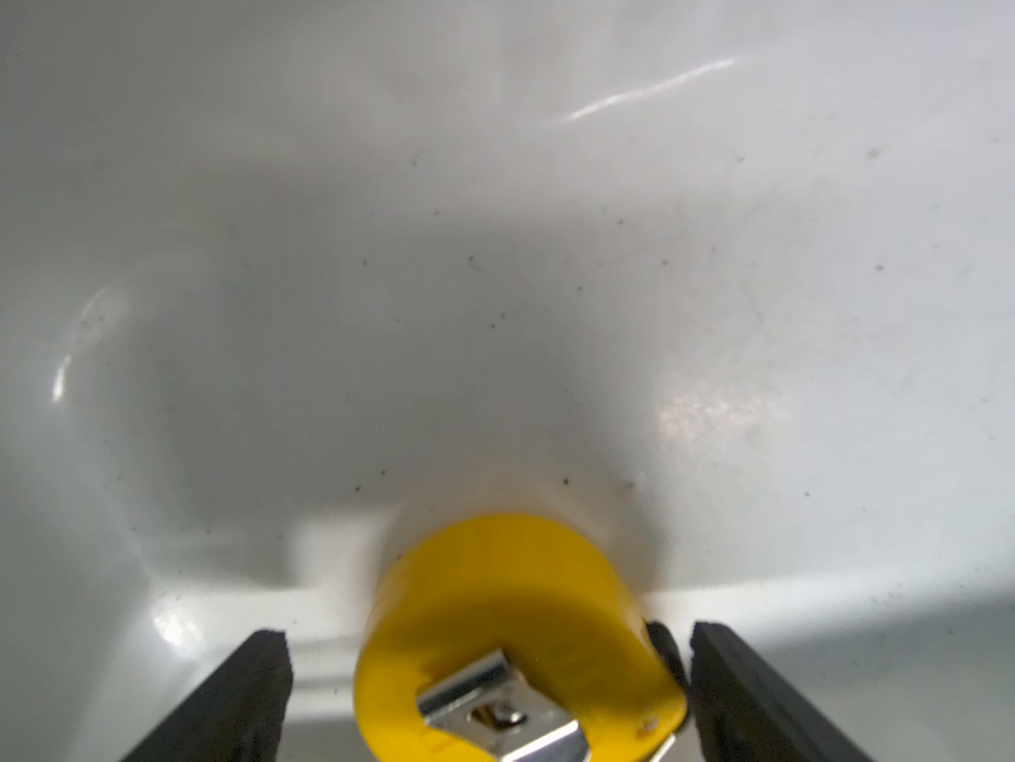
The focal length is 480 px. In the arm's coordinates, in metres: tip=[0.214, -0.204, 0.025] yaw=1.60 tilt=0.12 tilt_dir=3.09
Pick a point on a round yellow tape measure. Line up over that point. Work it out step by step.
Round yellow tape measure: pixel (510, 661)
Going straight down, the gripper lands at: (487, 634)
Gap right in the picture: about 0.004 m
Gap up in the picture: about 0.005 m (measured in the arm's xy plane; from this camera angle, the point appears below the landing spot)
Picture right, in the arm's axes = (cos(yaw), sin(yaw)) = (cos(1.60), sin(1.60)) = (-0.029, 1.000)
Picture up, in the arm's axes = (-sin(yaw), cos(yaw)) = (-1.000, -0.029)
Move = gap right * picture right + gap up * picture up = 0.004 * (-0.029, 1.000) + 0.005 * (-1.000, -0.029) = (-0.005, 0.004) m
Target = tip + move = (0.214, -0.204) + (-0.005, 0.004) = (0.209, -0.200) m
Length of the move = sqrt((-0.005)^2 + 0.004^2) = 0.006 m
Already lined up (within 0.02 m)? 0.006 < 0.02, so yes
